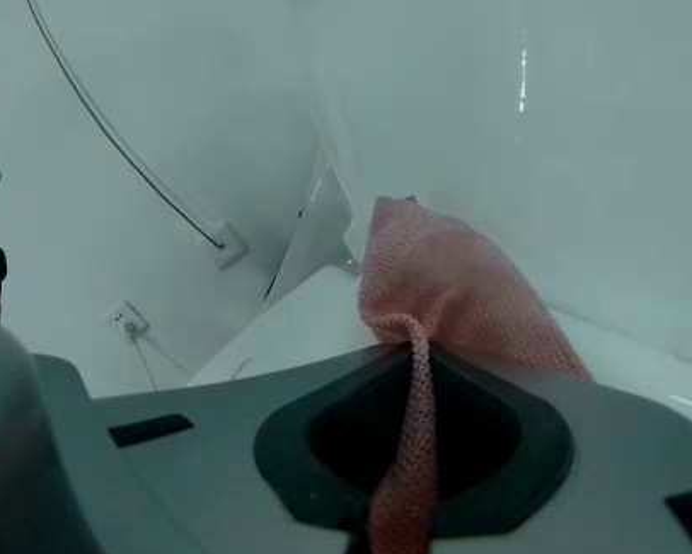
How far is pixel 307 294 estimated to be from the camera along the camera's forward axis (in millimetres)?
224

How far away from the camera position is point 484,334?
109mm

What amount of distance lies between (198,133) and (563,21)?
2.412 feet

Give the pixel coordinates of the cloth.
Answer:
(445, 285)

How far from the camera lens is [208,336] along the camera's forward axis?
743 millimetres

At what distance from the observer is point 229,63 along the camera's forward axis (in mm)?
521

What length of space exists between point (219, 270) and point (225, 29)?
62.2 cm

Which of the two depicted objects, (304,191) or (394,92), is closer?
(394,92)

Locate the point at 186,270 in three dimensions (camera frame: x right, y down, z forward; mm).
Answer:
(-415, -3, 665)

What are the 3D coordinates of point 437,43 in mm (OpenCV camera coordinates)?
(37, -108, 84)

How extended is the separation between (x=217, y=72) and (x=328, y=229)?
2.034 ft

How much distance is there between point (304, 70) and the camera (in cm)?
17.1

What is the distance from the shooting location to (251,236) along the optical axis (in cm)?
70.2

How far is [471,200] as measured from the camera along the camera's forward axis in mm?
117

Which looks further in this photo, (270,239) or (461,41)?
(270,239)

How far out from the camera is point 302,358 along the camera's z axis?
0.593 feet

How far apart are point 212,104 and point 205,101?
1.9cm

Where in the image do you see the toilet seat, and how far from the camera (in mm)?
(285,329), 211 mm

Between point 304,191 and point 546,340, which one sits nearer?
point 546,340

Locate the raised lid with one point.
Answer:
[607,91]
